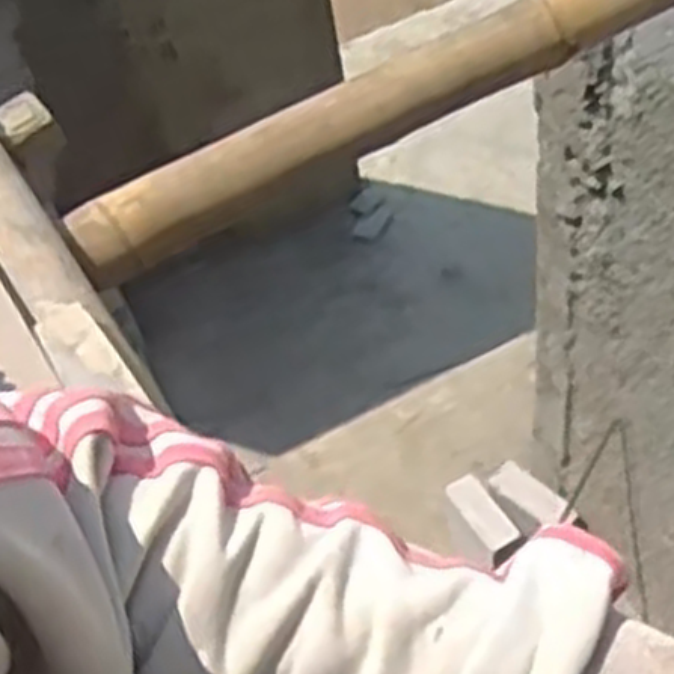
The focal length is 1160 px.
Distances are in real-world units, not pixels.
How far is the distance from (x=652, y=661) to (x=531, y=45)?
83.8 cm

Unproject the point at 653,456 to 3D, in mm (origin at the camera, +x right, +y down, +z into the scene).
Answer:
(545, 204, 1978)

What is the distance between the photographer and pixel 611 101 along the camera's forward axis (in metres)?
1.532

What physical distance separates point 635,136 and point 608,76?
8.9 centimetres

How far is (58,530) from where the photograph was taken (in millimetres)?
340

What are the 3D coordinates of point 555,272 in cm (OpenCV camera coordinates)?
(37.9, -11.2, 198.7)

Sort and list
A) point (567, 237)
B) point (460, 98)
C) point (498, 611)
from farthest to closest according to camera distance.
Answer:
point (567, 237) > point (460, 98) > point (498, 611)

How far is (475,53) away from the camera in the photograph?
1083mm

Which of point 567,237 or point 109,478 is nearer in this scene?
point 109,478

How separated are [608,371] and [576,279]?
0.197 meters

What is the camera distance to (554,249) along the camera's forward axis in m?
1.936

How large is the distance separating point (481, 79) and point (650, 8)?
202mm

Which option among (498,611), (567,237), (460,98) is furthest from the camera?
(567,237)

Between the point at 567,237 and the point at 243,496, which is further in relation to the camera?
the point at 567,237

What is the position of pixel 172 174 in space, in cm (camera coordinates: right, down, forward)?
(-14.4, -14.4, 103.1)

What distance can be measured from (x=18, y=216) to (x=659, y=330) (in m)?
1.082

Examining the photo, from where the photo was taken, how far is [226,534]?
37.8 centimetres

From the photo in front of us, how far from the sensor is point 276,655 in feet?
1.223

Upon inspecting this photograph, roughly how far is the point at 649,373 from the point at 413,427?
1106mm

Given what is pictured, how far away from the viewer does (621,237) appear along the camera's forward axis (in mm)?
1702

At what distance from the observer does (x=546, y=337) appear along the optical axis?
2.186 meters

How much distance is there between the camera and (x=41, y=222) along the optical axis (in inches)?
38.60

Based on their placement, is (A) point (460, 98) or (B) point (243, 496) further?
(A) point (460, 98)
